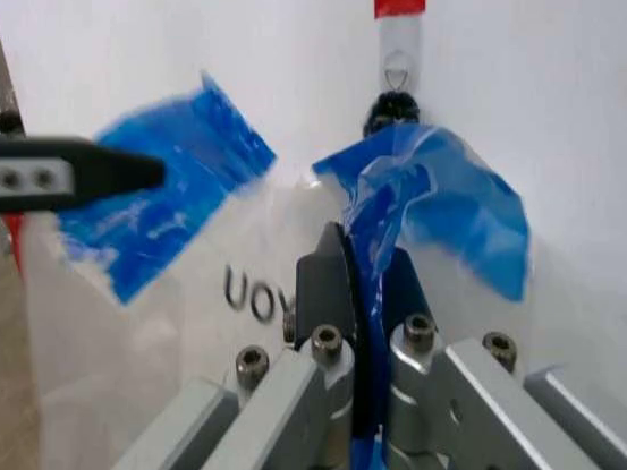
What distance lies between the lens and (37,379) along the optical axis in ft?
3.32

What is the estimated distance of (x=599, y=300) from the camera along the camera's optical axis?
0.35 m

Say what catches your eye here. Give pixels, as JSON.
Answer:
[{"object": "blue film", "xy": [423, 191]}]

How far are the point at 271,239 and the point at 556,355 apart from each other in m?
0.34

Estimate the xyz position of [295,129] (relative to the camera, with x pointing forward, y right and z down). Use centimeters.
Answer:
(45.0, -2.3, -9.6)

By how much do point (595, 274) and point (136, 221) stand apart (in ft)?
1.28

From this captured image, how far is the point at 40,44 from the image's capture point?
0.65 metres

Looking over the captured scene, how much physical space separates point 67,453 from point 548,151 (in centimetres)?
103.6

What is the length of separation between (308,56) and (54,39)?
1.631 ft

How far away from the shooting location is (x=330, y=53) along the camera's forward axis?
40.4 cm

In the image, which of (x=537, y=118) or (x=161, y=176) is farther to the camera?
(x=537, y=118)

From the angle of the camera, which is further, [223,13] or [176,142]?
[223,13]

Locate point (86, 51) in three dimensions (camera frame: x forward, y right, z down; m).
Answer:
(0.591, -0.372, -0.226)

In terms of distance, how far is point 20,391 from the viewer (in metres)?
0.98

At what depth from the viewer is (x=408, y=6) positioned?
355 mm

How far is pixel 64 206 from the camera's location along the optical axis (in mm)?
137

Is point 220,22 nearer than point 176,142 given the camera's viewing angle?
No

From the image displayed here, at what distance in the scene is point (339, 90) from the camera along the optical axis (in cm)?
41.0
